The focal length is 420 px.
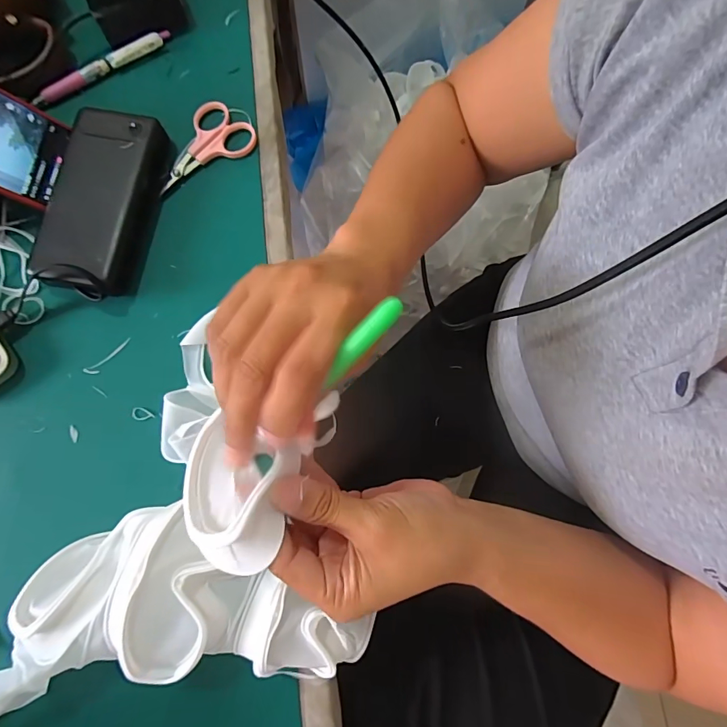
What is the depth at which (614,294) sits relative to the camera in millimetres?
227

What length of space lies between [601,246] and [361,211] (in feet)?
0.47

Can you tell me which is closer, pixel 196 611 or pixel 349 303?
pixel 349 303

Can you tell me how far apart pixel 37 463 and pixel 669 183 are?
0.44 metres

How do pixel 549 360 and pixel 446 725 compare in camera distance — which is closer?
pixel 549 360

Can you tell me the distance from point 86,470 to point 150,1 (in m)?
0.41

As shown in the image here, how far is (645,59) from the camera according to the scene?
190 millimetres

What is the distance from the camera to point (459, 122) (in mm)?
324

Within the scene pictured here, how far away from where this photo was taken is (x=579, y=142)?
0.26 m

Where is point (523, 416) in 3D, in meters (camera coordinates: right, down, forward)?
(0.154, 0.051, 0.408)

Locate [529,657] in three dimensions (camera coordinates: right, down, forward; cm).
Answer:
(14.3, 25.3, 36.5)

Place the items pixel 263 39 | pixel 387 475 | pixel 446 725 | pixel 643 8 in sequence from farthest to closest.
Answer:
pixel 387 475 → pixel 263 39 → pixel 446 725 → pixel 643 8

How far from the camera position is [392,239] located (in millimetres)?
265

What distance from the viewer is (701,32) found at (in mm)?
170

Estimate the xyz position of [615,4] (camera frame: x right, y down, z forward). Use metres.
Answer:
(0.119, -0.170, 0.201)

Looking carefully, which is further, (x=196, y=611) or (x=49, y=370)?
(x=49, y=370)

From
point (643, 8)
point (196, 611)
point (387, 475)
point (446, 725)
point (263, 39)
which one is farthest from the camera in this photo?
point (387, 475)

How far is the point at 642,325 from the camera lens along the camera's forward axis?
8.48 inches

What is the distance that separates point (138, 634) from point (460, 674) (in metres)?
0.25

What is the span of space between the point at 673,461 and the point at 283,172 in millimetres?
358

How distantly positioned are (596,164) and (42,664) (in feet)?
1.45

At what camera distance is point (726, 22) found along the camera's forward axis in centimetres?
16.5

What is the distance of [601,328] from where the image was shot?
236 mm
